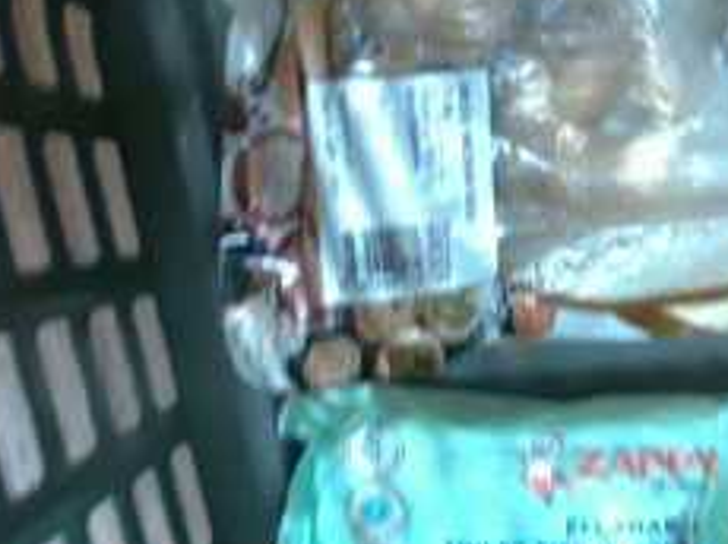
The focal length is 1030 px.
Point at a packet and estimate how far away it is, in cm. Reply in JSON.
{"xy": [517, 532], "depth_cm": 24.1}
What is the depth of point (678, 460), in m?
0.240
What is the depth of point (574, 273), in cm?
24.2
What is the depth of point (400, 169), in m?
0.226
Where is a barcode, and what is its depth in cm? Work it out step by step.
Pixel: (390, 257)
Endpoints: (341, 261), (452, 254)
Size in pixels = √((452 − 341)² + (261 − 254)²) = 111 px
True size ≈ 2.5 cm
Distance = focal length × true size ÷ size in pixels = 1030 × 2.5 ÷ 111 = 23.2 cm
